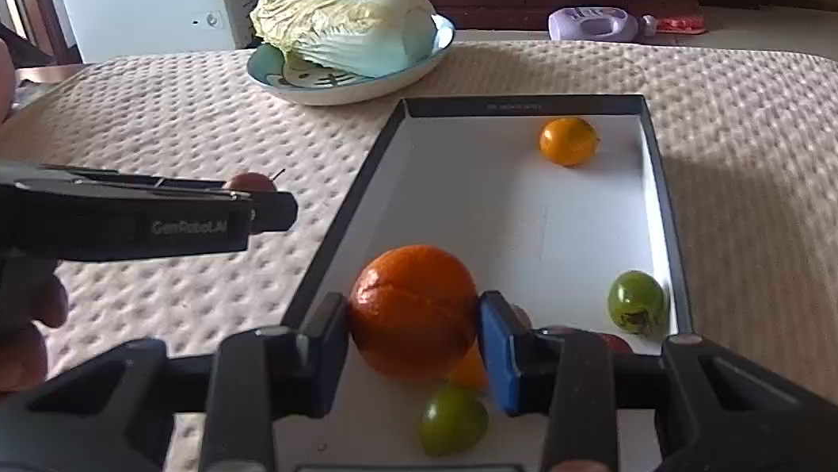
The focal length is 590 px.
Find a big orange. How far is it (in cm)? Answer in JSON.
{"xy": [410, 305], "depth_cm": 12.9}
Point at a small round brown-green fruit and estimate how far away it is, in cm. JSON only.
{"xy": [635, 302], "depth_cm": 25.0}
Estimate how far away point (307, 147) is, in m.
0.47
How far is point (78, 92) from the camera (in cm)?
66.7
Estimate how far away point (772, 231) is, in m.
0.30
